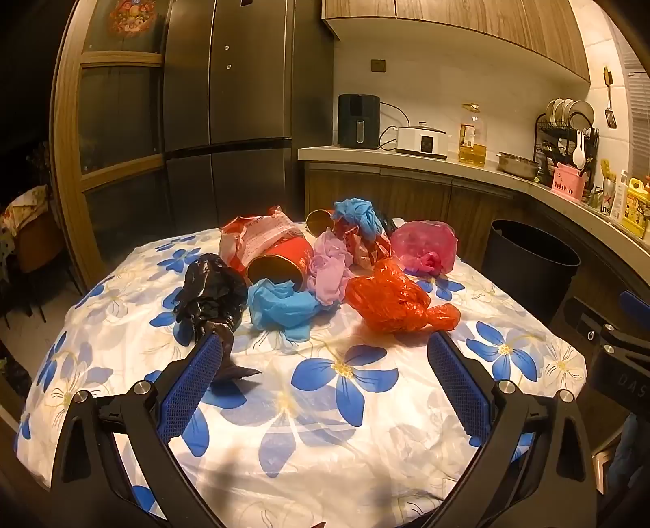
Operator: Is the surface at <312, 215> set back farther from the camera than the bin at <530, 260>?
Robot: yes
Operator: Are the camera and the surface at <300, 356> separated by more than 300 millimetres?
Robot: no
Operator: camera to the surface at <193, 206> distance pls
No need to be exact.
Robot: Estimated at 1106 millimetres.
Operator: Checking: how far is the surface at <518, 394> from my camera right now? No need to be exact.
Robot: Approximately 56 millimetres.
